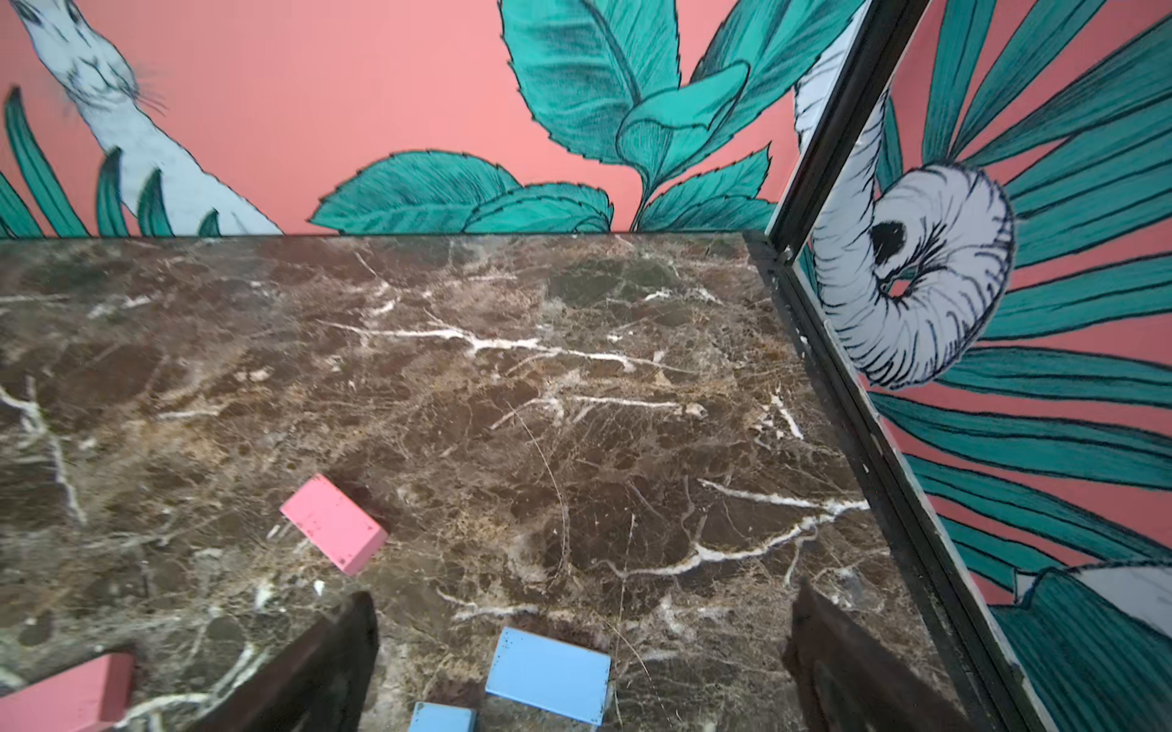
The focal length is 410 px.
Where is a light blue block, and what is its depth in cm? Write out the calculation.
Position in the image: (547, 674)
Opposite edges: (493, 658), (606, 691)
Size in the image = sqrt((606 - 493)^2 + (691 - 658)^2) = 118 px
True size: about 6.0 cm
Distance = focal length * true size / size in the image = 410 * 6.0 / 118 = 20.8 cm
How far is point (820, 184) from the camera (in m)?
0.415
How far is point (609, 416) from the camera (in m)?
0.318
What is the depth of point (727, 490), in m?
0.287
